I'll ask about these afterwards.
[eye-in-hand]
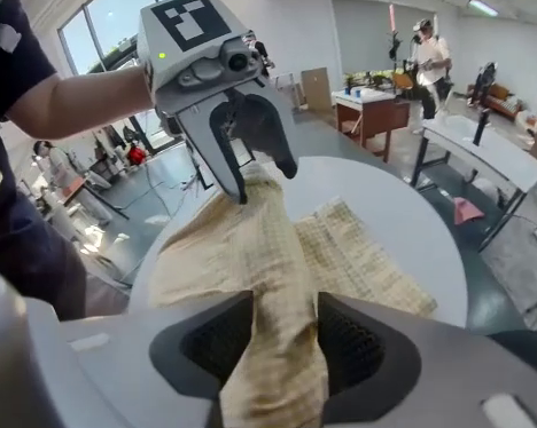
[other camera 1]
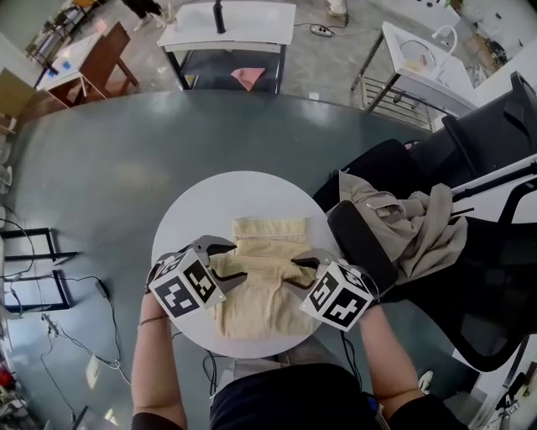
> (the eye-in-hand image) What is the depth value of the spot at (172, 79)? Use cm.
12.0 cm
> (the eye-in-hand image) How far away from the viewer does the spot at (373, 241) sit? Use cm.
19.5 cm
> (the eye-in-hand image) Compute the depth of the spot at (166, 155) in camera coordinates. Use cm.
344.9 cm
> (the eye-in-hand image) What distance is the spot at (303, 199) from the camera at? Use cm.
29.5 cm
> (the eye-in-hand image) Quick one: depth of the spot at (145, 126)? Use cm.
345.8 cm
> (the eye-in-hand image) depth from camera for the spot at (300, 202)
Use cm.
29.3 cm
